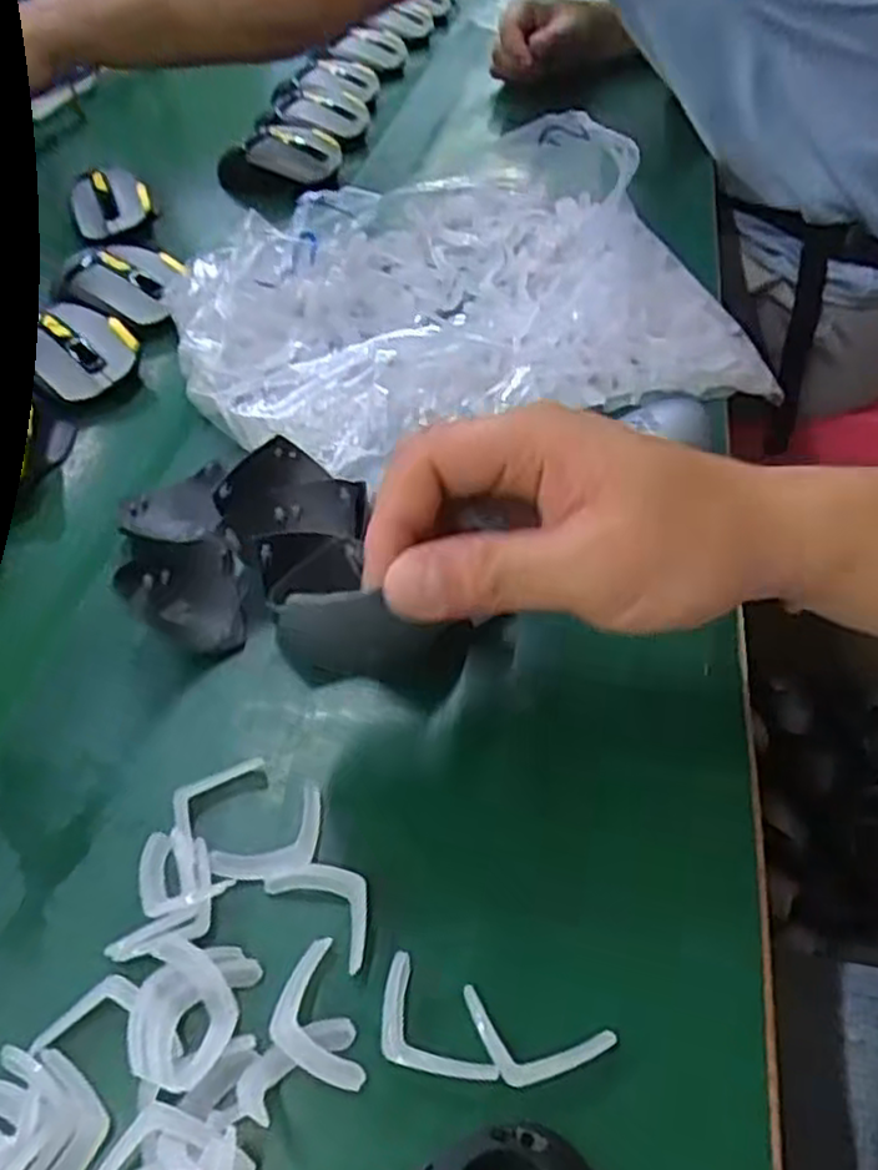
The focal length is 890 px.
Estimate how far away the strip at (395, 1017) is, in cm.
27.3
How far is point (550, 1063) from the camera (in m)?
0.267
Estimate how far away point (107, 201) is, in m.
0.701
